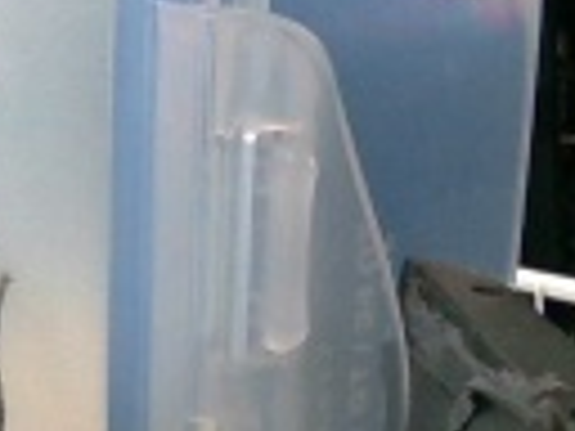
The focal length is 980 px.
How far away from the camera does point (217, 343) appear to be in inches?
3.46

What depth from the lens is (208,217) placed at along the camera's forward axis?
0.085 m

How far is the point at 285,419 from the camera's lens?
0.094 meters

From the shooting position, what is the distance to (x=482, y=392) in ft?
0.285

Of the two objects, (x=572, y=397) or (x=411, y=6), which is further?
(x=411, y=6)

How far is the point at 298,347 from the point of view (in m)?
0.093

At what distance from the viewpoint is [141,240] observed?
0.083 m

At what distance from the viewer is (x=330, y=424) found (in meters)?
0.102

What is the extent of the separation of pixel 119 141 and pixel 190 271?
1.3 cm

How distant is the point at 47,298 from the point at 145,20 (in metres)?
0.034

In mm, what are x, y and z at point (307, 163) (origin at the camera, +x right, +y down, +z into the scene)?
(1, -5, 91)

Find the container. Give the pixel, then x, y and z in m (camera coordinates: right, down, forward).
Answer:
[92, 208], at (-0.019, -0.001, 0.092)

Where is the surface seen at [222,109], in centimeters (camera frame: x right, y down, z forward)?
(-0.6, -0.9, 8.4)

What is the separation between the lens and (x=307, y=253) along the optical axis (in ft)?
0.303

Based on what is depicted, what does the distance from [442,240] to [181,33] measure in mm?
57
